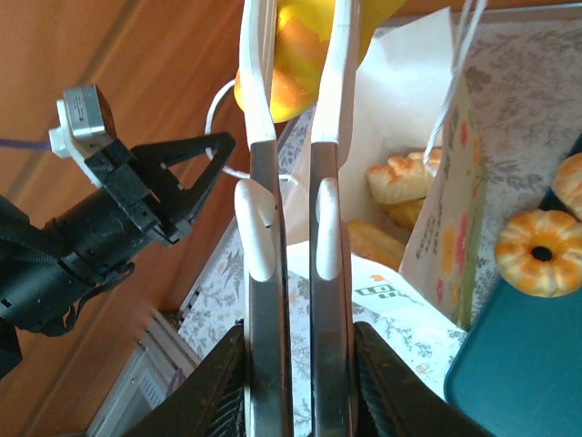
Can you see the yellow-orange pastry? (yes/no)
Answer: Yes.
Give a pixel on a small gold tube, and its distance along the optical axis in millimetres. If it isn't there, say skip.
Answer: skip
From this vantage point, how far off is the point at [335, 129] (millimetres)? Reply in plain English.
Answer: Roughly 106 mm.
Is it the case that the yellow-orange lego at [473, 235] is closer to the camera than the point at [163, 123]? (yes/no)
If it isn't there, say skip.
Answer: skip
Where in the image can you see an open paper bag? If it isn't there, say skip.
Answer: [414, 100]
